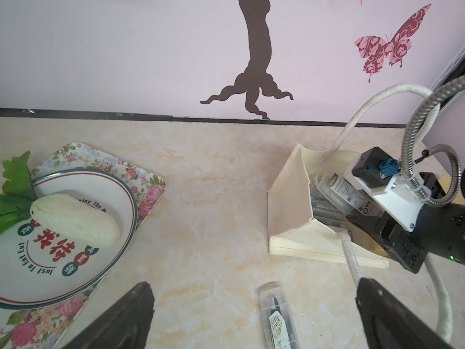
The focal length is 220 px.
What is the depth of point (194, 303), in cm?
31.7
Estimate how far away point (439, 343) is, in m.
0.060
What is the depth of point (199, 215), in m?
0.399
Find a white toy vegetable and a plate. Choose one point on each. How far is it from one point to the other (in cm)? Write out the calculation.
White toy vegetable: at (79, 222), depth ≈ 29.8 cm
Plate: at (25, 270), depth ≈ 29.1 cm
Offset in the image plane ≈ 9.0 cm
Depth offset = 29.8 - 29.1 = 0.7 cm
Total distance = sqrt(offset in the image plane^2 + depth offset^2) = sqrt(9.0^2 + 0.7^2) = 9.0 cm
